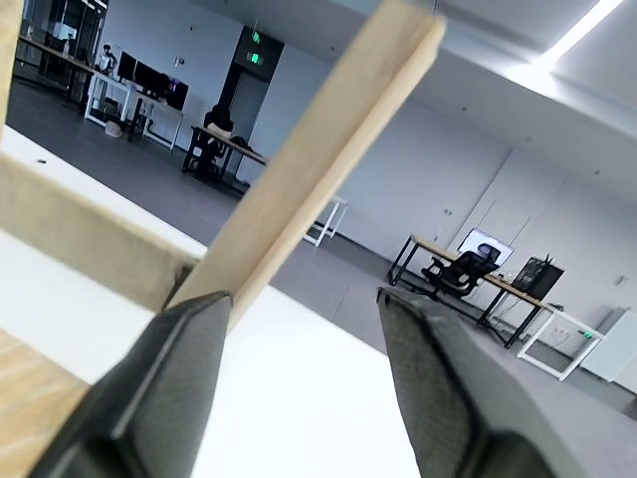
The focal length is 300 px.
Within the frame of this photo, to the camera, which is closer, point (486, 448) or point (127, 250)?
point (486, 448)

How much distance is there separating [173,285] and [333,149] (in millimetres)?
83

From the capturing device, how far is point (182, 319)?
0.234 feet

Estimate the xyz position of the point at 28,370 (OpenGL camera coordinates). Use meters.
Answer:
(-0.137, -0.052, -0.142)

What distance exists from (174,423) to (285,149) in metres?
0.088

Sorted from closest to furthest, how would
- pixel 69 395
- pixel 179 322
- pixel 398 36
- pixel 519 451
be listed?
pixel 519 451 → pixel 179 322 → pixel 398 36 → pixel 69 395

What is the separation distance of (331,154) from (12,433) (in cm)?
17.1

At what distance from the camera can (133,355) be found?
61mm

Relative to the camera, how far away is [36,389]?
0.138m

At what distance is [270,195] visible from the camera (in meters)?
0.107

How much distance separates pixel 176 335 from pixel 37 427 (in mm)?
120

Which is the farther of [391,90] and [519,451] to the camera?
[391,90]

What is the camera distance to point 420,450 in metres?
0.070

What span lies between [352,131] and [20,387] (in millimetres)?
183

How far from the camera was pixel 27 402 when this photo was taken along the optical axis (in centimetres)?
13.2

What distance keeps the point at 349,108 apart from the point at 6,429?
0.187 m

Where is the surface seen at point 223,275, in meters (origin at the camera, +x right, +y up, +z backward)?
(-0.033, -0.005, -0.110)

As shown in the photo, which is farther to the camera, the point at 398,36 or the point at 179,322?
the point at 398,36

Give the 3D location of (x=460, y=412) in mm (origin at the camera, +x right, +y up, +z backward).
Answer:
(27, -28, -56)

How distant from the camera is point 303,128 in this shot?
10.7cm

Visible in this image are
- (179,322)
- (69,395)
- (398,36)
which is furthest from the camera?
(69,395)

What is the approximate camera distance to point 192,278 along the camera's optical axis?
113 millimetres

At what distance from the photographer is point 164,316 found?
0.239 ft
